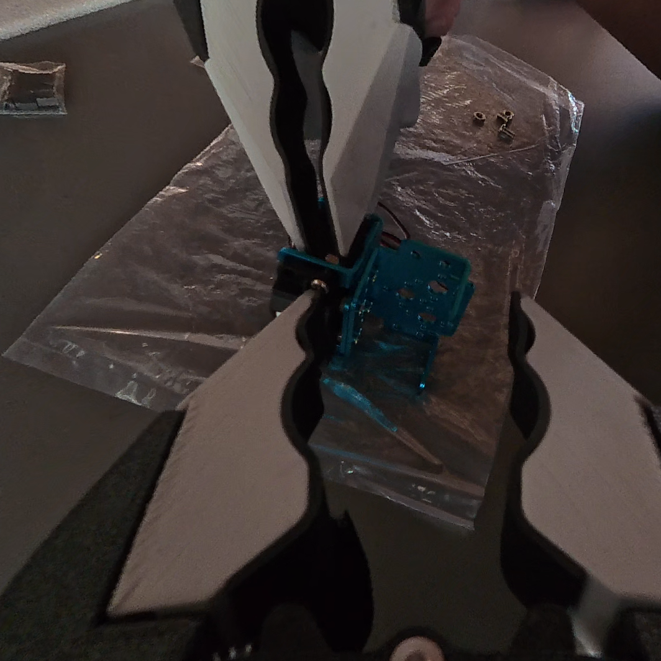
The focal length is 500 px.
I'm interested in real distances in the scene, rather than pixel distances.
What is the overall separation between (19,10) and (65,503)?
0.270m

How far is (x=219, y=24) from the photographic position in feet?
0.511

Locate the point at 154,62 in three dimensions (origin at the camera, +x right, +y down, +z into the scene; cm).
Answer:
(-9.0, -14.4, 29.9)

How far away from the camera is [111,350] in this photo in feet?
0.666

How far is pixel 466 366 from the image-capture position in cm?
20.4

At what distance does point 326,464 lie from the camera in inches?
7.12

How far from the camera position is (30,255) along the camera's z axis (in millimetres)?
225

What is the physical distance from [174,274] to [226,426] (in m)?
0.143

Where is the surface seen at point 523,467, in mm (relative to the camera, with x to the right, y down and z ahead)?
(31, 22, 75)

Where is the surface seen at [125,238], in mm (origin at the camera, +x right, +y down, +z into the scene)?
(-82, -37, 232)

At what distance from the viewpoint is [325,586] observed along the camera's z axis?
0.159 meters

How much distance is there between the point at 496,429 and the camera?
18.9 cm

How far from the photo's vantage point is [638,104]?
32.4cm

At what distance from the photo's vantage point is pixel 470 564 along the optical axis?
0.534ft
